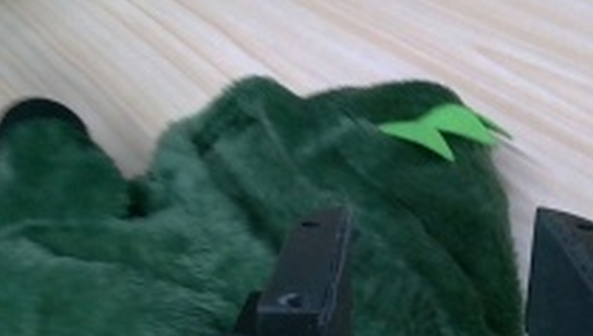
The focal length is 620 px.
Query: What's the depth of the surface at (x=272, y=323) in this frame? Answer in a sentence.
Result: Relative to the camera, the surface at (x=272, y=323) sits at a depth of 73mm.
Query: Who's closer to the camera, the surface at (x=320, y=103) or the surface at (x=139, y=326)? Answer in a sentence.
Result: Of the surface at (x=320, y=103) and the surface at (x=139, y=326), the shallower in depth is the surface at (x=139, y=326).
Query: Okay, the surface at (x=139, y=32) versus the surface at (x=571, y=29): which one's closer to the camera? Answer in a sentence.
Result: Of the surface at (x=571, y=29) and the surface at (x=139, y=32), the one nearer the lens is the surface at (x=571, y=29).
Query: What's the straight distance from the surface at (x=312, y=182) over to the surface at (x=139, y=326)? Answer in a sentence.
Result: A straight line from the surface at (x=312, y=182) to the surface at (x=139, y=326) would be 53mm long.
